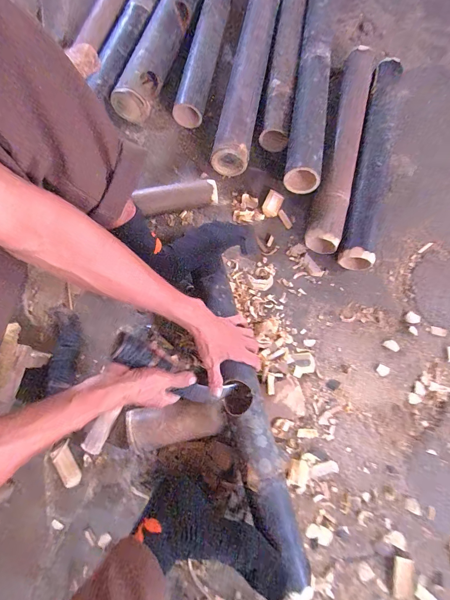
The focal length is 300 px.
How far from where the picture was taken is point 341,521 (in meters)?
0.538

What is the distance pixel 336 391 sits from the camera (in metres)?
0.590

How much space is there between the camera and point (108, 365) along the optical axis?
1.403 feet

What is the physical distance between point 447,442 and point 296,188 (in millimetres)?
567

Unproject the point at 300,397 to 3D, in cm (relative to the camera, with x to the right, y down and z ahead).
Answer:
(13.6, 17.4, 55.6)

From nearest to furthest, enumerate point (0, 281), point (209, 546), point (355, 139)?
point (0, 281), point (209, 546), point (355, 139)

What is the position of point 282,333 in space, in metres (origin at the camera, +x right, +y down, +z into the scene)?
(0.114, 0.065, 0.606)

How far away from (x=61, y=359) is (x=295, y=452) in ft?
1.505

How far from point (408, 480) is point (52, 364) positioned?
2.194 ft

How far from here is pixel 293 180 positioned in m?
0.643

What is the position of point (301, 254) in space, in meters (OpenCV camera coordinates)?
(0.163, -0.099, 0.650)

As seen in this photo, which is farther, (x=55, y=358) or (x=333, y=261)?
(x=333, y=261)

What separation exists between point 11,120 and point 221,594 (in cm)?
69.5

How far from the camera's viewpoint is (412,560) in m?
0.521

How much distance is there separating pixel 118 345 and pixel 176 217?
1.100 feet

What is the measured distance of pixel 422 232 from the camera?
67.2 cm

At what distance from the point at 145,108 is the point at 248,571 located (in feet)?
2.934

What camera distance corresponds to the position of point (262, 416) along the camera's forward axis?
50.1cm

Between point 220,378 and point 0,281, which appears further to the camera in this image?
point 220,378

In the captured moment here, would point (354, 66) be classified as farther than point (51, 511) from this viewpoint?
Yes

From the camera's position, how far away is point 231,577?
19.83 inches

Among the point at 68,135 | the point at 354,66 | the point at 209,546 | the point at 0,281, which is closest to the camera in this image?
the point at 68,135

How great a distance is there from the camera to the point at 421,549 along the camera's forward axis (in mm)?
530
